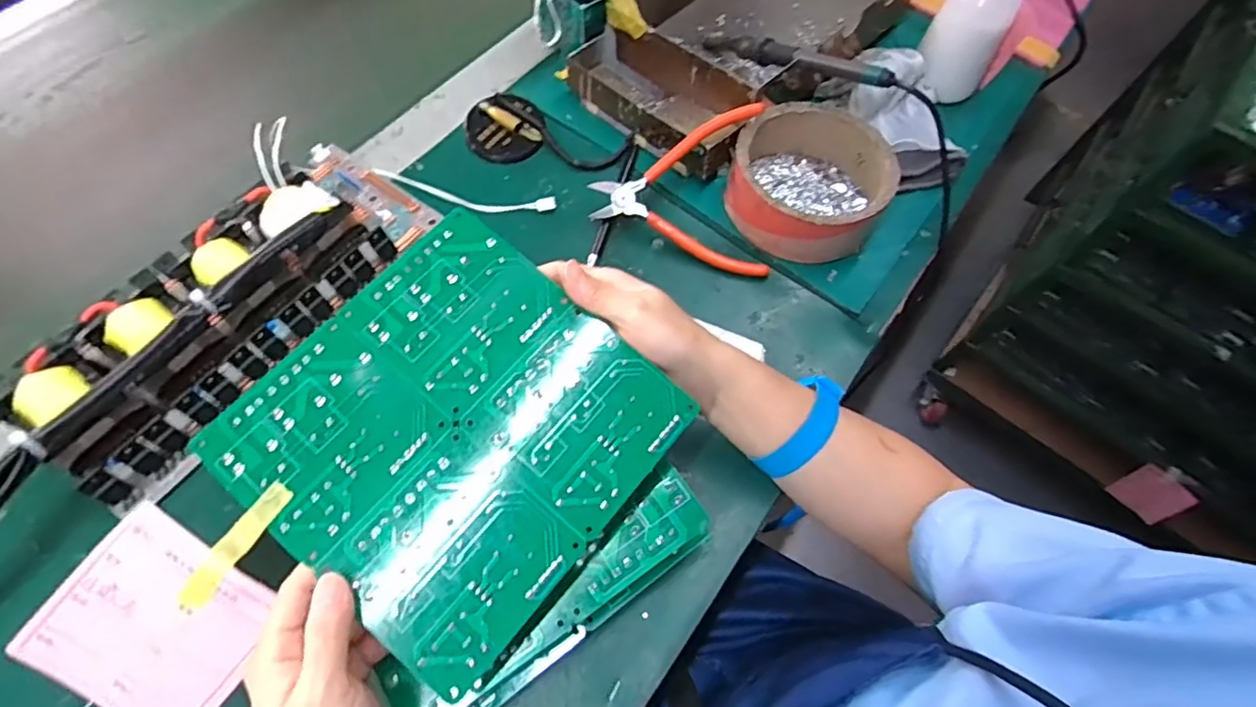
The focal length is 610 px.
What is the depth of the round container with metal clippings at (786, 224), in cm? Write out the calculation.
Opposite edges: (727, 182), (899, 182)
Physical size ≈ 13.8 cm
Apparent size = 899 − 727 = 172 px
Distance = focal length × physical size / apparent size = 610 × 13.8 / 172 = 48.9 cm
